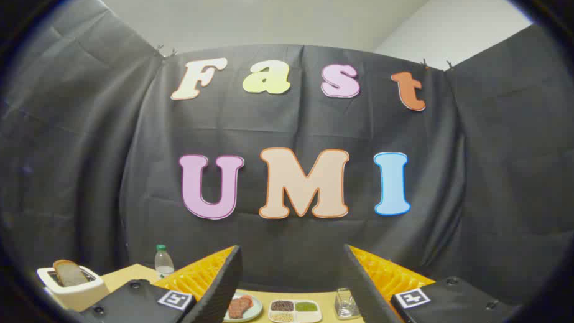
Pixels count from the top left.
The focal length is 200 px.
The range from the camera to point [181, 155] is 0.80 m.
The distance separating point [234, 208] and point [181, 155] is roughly 0.35 m.
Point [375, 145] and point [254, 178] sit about 0.52 m from each other.
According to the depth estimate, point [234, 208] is 0.74 m from the camera.
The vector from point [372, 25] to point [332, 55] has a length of 1.68 m.
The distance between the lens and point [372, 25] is 1.75 m.
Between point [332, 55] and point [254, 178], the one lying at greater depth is point [332, 55].
